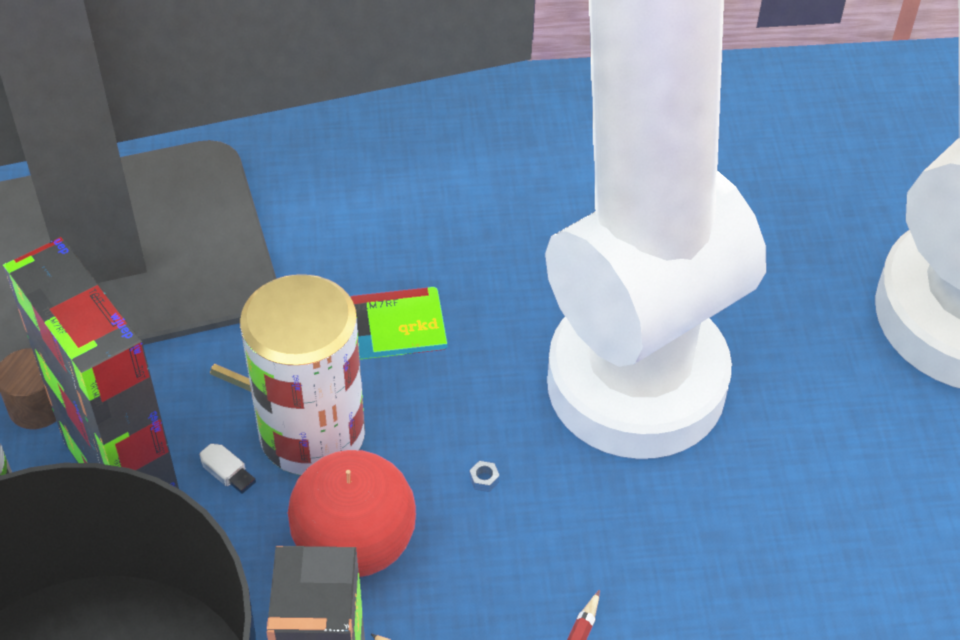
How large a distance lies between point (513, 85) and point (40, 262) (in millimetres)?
458

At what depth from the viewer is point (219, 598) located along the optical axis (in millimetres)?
885

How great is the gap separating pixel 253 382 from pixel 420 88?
0.36m

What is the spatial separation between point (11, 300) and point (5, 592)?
0.23 m

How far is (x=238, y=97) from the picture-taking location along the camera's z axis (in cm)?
100.1

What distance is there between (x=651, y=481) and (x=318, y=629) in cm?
32.4

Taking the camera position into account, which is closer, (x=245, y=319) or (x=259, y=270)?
(x=245, y=319)

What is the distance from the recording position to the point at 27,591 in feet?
2.98

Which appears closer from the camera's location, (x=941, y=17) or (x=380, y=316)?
(x=380, y=316)

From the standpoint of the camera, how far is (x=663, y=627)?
0.91 meters

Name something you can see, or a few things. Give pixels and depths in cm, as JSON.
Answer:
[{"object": "card", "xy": [399, 323], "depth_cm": 104.6}, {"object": "USB stick", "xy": [226, 467], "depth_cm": 96.3}]

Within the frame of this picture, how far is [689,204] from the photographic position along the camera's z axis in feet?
2.79

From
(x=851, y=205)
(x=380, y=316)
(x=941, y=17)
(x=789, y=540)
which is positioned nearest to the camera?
(x=789, y=540)

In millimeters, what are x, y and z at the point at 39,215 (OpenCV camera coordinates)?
(-306, -73, 1090)

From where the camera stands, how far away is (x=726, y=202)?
2.937 feet

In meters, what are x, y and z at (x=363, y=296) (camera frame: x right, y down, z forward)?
(-0.079, -0.016, 1.060)

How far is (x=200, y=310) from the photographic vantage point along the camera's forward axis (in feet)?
3.41

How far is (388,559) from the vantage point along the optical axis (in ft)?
2.95
